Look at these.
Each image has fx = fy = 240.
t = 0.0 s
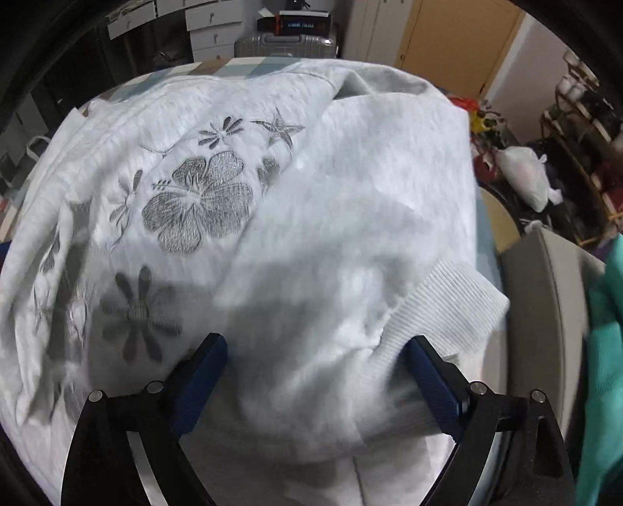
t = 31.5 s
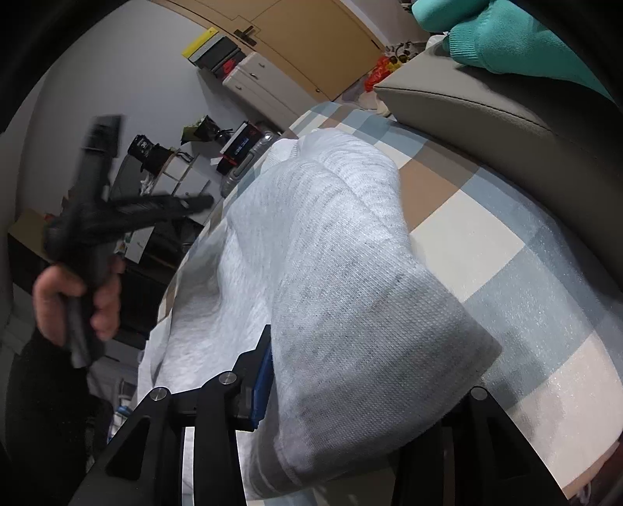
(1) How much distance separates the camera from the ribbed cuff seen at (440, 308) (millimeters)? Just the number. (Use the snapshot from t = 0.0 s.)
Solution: 97
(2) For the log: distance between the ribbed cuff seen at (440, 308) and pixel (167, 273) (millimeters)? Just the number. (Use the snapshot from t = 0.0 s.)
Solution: 126
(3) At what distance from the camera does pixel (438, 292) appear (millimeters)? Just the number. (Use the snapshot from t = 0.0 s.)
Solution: 97
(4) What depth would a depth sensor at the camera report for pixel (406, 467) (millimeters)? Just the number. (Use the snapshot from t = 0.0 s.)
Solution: 75
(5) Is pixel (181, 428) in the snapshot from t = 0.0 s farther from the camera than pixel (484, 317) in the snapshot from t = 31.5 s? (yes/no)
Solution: no
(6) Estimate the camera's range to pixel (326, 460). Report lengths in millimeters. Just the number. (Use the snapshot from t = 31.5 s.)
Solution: 69
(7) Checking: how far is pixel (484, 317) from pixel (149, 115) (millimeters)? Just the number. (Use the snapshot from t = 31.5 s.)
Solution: 2286
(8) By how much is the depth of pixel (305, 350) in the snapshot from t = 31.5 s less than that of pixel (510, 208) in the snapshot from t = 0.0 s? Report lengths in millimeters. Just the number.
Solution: 657
